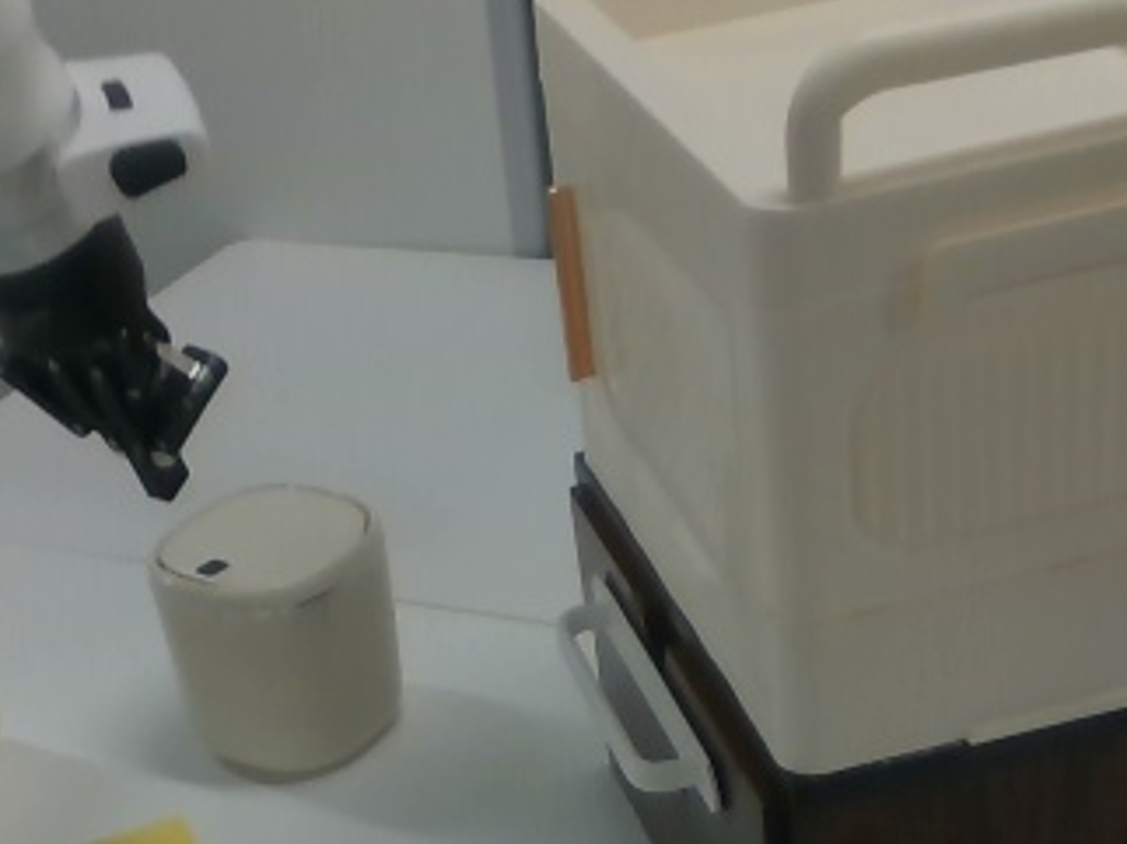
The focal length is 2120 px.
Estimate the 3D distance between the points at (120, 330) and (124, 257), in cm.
3.4
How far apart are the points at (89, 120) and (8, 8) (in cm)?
6.5
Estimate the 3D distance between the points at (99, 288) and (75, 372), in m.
0.073
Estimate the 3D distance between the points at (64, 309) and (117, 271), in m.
0.029
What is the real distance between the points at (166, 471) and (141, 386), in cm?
6.8
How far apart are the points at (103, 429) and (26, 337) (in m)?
0.093
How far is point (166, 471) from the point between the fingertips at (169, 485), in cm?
2.4
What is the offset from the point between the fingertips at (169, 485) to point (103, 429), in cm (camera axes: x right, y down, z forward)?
-2.6, -2.2, -4.2
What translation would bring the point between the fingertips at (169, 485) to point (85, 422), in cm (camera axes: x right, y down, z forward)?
-3.5, -2.6, -3.7
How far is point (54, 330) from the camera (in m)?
0.935
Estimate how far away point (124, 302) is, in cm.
94.5
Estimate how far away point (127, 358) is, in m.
0.969
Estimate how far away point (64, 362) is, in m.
0.987
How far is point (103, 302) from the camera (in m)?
0.936
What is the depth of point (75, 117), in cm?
88.2
